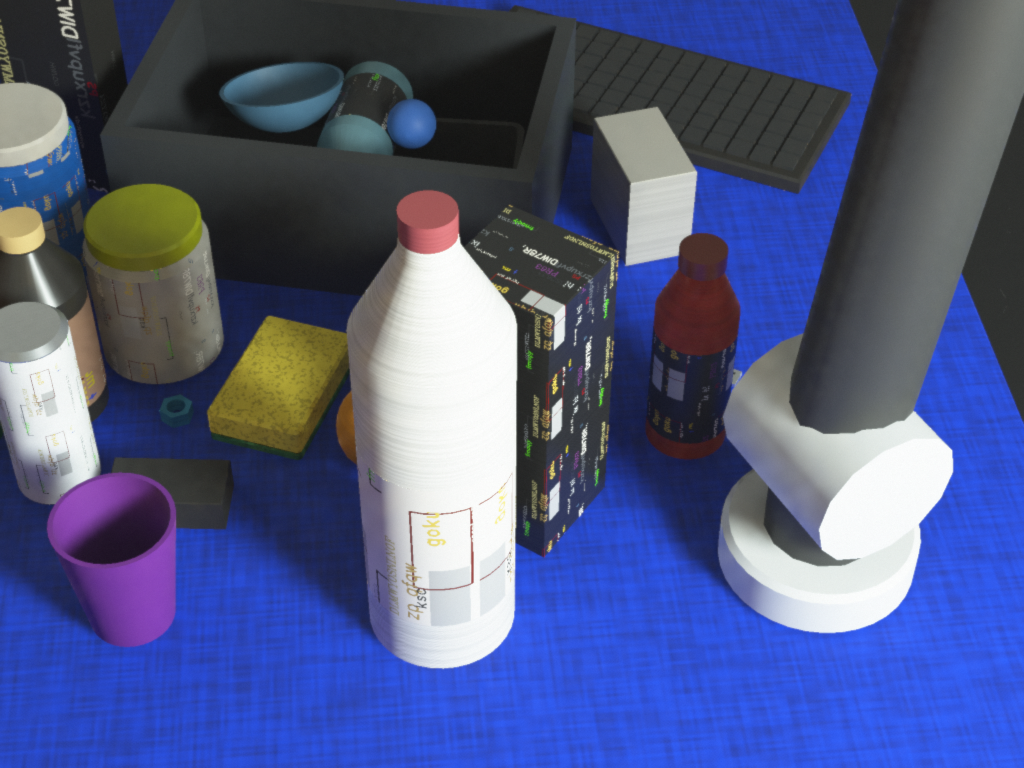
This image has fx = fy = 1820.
[request] Tell me which of the bottle at column 435, row 443 and the keyboard at column 707, row 104 sits nearer to the lens.
[reply] The bottle
[request] how far is the ball at column 411, row 123 from the bottle at column 435, row 443 in real life
[reply] 0.41 meters
[request] Report the depth value at the surface at column 56, row 71.
[reply] 1.32 meters
[request] Please estimate how far the keyboard at column 707, row 104 lies from the nut at column 178, row 416.
[reply] 0.51 meters
[request] How far is the surface at column 172, row 455 away from the surface at column 56, row 71?
[reply] 0.32 meters
